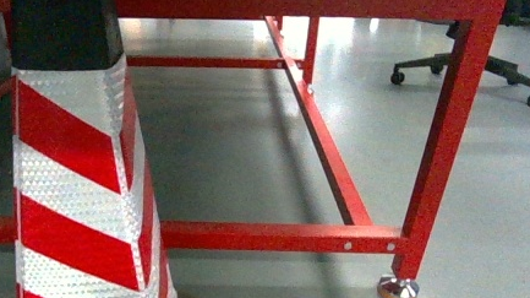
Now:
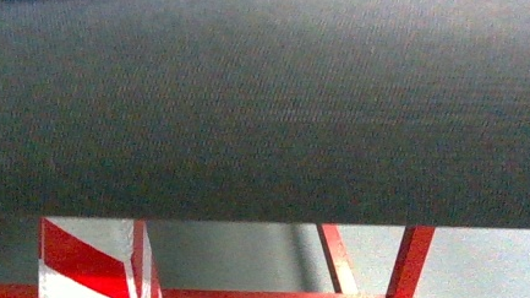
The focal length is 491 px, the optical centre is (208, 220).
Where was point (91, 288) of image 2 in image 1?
[73, 171]
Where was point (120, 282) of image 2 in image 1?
[107, 163]
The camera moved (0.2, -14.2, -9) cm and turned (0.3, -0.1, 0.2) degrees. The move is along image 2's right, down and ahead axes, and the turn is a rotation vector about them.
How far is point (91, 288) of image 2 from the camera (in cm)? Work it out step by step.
Match in image 1: (73, 171)
Lens distortion: small
Corrected for the turn = (73, 171) rotated by (-0.3, 0.1, -0.2) degrees = (74, 174)
Disparity in y = 174 - 288 = -114 px
Pixels from centre = 174 - 220 = -46 px
Depth = (focal length * move down - pixels from centre * move ahead) / disparity = (491 * (-14.2) - (-46) * (-9)) / (-114) = (-6972.2 - 414) / (-114) = -7386.2 / (-114) = 64.8 cm
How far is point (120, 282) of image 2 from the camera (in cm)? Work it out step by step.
Match in image 1: (107, 163)
Lens distortion: small
Corrected for the turn = (107, 163) rotated by (-0.3, 0.1, -0.2) degrees = (108, 166)
Disparity in y = 166 - 282 = -116 px
Pixels from centre = 166 - 220 = -54 px
Depth = (focal length * move down - pixels from centre * move ahead) / disparity = (491 * (-14.2) - (-54) * (-9)) / (-116) = (-6972.2 - 486) / (-116) = -7458.2 / (-116) = 64.3 cm
